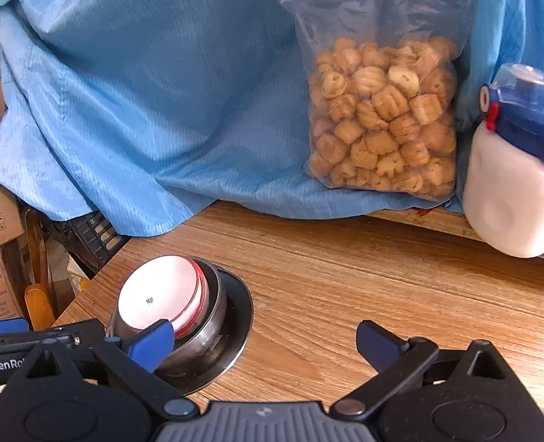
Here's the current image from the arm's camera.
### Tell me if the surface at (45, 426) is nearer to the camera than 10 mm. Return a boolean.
False

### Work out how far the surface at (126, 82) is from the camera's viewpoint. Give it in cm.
34.3 cm

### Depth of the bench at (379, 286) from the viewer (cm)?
28.8 cm

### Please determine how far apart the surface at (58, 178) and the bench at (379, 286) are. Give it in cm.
43.9 cm

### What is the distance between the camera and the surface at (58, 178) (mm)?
329 mm

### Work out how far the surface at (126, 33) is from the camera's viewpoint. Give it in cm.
25.9 cm

